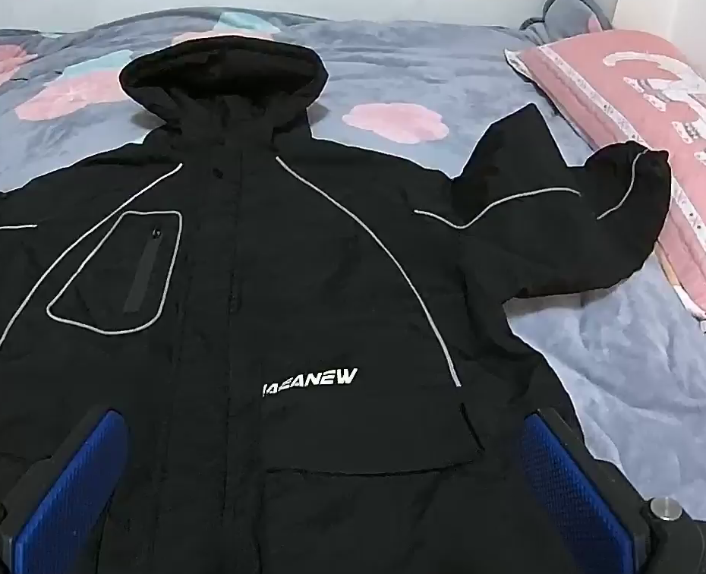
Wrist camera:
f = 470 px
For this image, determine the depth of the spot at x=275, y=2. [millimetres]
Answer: around 878 millimetres
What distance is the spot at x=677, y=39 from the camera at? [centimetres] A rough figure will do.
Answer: around 78 centimetres
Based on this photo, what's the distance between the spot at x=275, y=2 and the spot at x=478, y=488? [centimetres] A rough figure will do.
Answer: around 100 centimetres
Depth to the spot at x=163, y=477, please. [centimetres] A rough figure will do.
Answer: around 24 centimetres
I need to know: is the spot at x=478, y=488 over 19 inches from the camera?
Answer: no
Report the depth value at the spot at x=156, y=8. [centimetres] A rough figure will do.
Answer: around 83 centimetres
